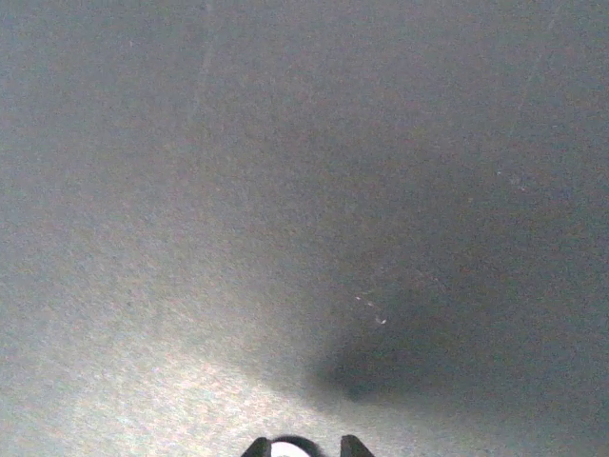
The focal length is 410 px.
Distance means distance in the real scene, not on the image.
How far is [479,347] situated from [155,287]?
0.339ft

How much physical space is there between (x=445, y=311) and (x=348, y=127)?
0.064 meters

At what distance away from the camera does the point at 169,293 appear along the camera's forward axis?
0.135m

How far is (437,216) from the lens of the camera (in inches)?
4.96

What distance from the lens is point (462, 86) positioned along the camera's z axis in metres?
0.126

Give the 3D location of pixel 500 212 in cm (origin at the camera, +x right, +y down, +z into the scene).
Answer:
(5.8, -0.5, 12.4)

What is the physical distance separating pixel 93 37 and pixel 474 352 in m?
0.163

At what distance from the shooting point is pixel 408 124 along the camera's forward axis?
128mm

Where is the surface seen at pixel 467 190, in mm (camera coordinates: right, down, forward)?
(49, -11, 125)

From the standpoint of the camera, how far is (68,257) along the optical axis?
0.139m

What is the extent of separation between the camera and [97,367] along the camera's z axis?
137 mm

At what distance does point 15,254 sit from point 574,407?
18.6 centimetres

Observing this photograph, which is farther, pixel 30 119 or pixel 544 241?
pixel 30 119

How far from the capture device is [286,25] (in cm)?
13.3

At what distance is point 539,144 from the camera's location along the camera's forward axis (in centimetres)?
12.3

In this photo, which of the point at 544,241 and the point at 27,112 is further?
the point at 27,112
